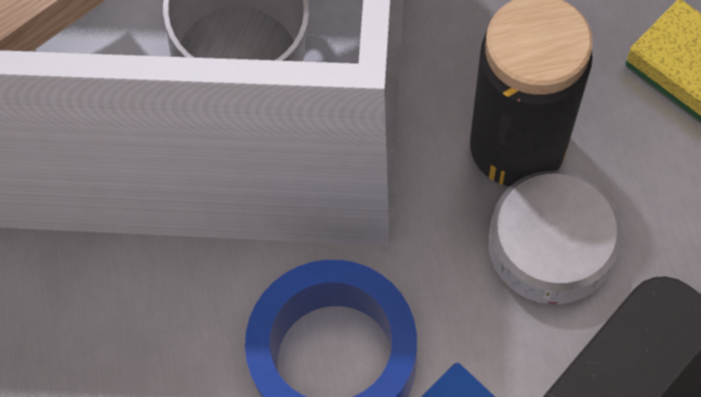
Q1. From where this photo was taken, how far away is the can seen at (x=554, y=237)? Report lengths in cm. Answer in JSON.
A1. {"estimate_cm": 74.4}

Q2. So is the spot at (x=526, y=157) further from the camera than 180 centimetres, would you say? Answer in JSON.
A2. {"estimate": false}

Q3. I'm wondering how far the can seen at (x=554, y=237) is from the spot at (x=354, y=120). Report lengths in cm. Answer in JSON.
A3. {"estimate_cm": 19.4}

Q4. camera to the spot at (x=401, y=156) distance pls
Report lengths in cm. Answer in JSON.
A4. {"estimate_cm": 81.1}

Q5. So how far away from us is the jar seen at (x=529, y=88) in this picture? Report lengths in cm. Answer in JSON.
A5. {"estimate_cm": 66.9}

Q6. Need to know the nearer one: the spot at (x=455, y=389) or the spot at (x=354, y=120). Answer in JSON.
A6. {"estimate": "spot at (x=354, y=120)"}

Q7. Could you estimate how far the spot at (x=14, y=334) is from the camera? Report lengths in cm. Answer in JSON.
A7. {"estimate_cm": 77.0}

